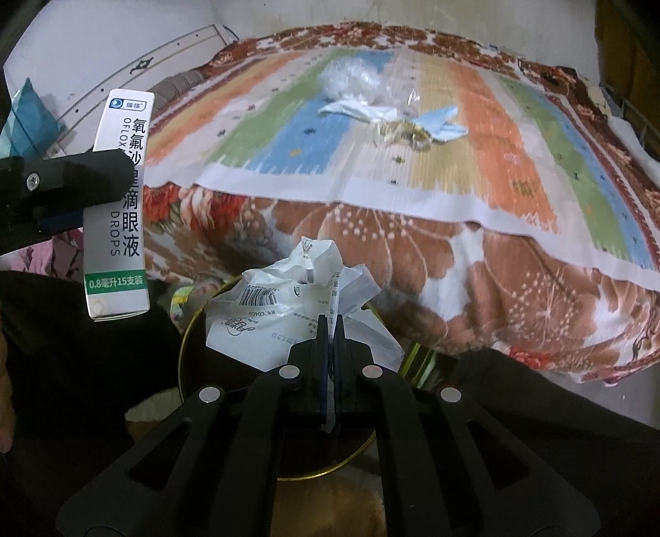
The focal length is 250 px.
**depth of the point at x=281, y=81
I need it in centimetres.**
Its depth is about 54.8 cm.

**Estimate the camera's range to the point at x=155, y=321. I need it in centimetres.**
Around 33.4 cm.

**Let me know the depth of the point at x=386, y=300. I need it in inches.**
The depth is 11.2 in.

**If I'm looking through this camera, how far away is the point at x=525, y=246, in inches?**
Roughly 8.3 in from the viewpoint.

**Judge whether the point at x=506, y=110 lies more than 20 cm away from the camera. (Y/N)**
Y

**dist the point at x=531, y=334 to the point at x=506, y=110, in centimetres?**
Just about 49.3 cm.

